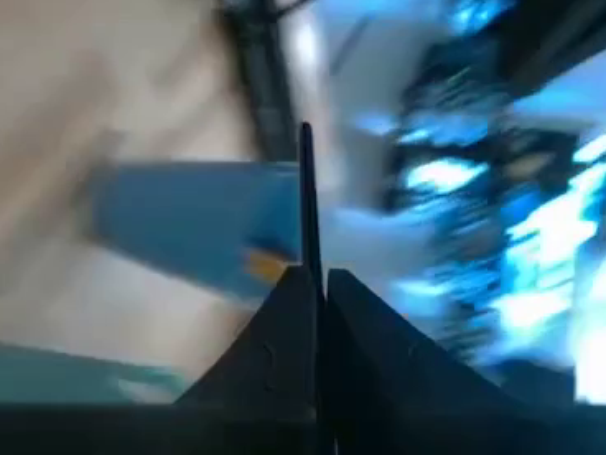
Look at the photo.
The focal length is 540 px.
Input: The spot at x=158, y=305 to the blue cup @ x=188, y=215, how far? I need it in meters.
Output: approximately 0.125 m
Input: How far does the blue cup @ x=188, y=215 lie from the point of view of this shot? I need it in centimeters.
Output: approximately 29.6 cm
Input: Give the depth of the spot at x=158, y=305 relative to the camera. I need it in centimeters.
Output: approximately 39.4 cm
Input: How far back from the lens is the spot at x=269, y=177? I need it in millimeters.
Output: approximately 280 mm
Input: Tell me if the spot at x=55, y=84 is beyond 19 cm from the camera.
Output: yes
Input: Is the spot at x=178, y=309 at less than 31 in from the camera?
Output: yes
